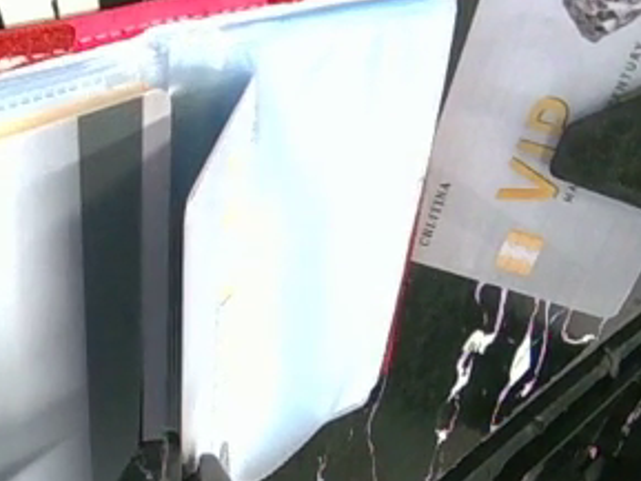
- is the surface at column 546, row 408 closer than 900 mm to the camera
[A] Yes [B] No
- [A] Yes
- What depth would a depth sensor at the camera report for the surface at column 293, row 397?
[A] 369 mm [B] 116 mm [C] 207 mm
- [C] 207 mm
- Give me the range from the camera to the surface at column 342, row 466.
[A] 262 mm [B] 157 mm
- [A] 262 mm
